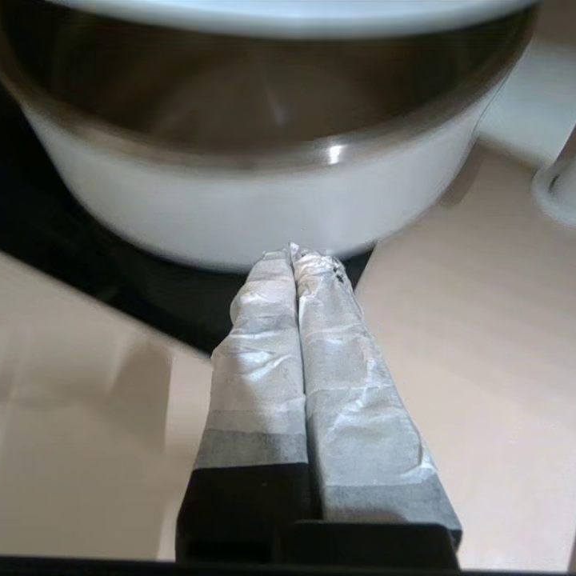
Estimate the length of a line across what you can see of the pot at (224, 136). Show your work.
Real size: about 27.8 cm
Opposite edges: (37, 133), (565, 142)
Size in pixels = sqrt((565 - 37)^2 + (142 - 133)^2) = 528 px
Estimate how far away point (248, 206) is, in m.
0.268
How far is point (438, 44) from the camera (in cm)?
34.7
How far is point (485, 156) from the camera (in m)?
0.376
